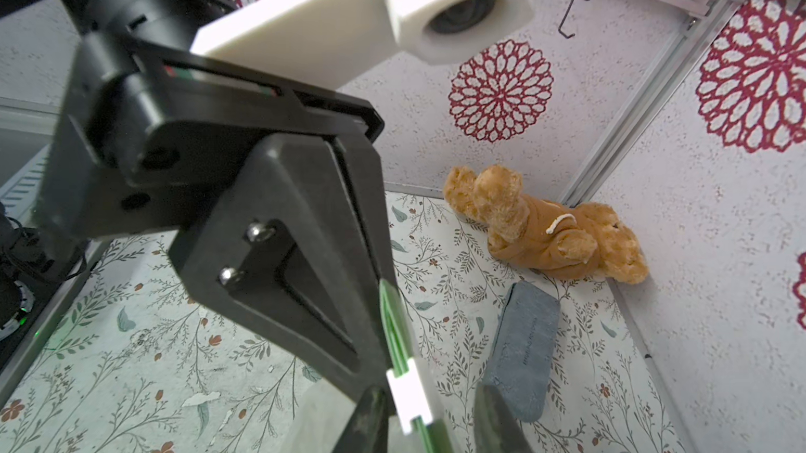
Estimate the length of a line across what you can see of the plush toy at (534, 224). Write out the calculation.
Physical span ≈ 31.1 cm
Edges: (443, 191), (647, 267)
Span in pixels = √((647 − 443)² + (267 − 191)²) = 218 px
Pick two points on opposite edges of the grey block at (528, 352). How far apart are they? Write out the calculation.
Physical span ≈ 7.4 cm
Edges: (494, 342), (551, 359)
Span in pixels = √((551 − 494)² + (359 − 342)²) = 59 px
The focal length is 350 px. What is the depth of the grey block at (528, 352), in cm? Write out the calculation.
Distance from the camera = focal length × physical span / span in pixels = 350 × 7.4 / 59 = 43.9 cm
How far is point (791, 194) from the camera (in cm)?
39.7
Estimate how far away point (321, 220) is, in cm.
9.2
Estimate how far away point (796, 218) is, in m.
0.39
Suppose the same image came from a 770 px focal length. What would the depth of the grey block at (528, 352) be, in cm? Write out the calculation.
Distance from the camera = focal length × physical span / span in pixels = 770 × 7.4 / 59 = 96.6 cm
